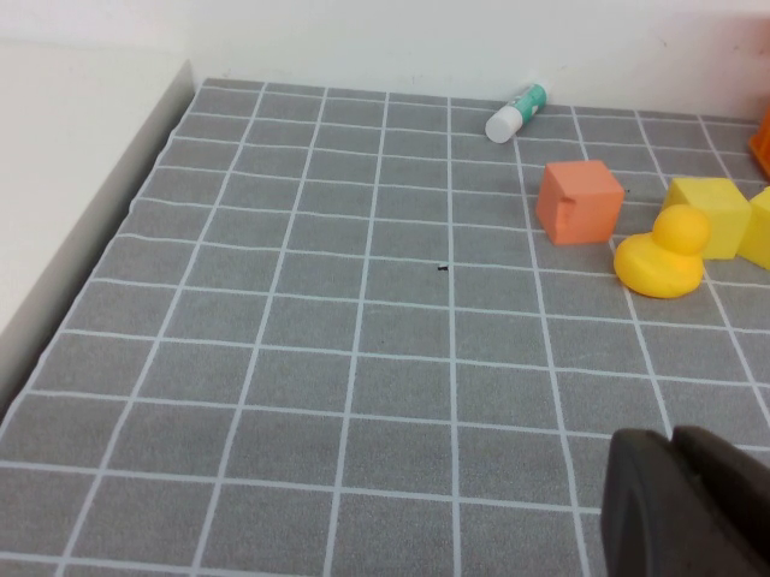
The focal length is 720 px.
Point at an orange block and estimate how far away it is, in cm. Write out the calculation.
Position in the image: (581, 195)
Endpoints: (536, 205), (623, 199)
Apparent span = √((623 - 536)² + (205 - 199)²) = 87 px
Actual span ≈ 5.4 cm
Depth = focal length · actual span / apparent span = 720 · 5.4 / 87 = 44.7 cm
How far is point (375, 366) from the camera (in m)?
0.363
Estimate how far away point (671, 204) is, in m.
0.433
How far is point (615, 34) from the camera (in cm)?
55.3
